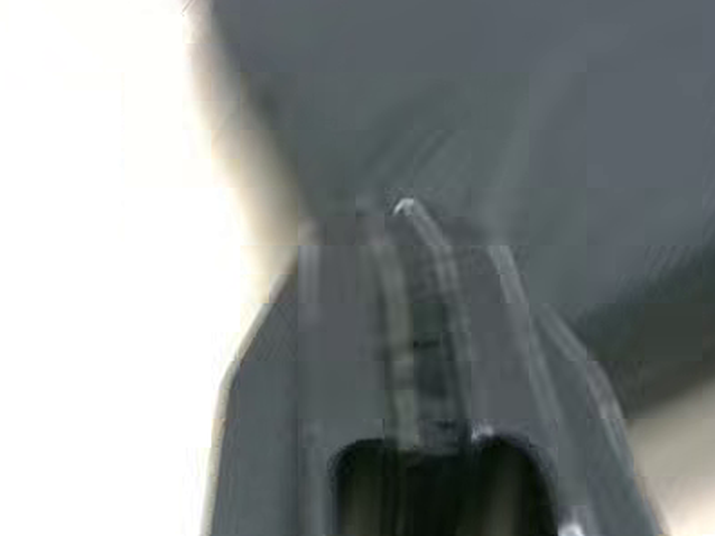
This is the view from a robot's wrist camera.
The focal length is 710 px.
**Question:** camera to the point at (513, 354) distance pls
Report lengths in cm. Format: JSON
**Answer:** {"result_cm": 6.3}

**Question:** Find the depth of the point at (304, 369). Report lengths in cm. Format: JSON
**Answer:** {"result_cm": 6.1}

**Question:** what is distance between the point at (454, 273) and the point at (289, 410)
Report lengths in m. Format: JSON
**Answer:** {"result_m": 0.021}

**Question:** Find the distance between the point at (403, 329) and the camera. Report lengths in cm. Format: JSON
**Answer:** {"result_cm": 6.4}

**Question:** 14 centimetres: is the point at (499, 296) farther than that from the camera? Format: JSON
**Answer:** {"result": false}

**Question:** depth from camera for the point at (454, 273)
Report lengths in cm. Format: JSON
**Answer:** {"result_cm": 6.9}

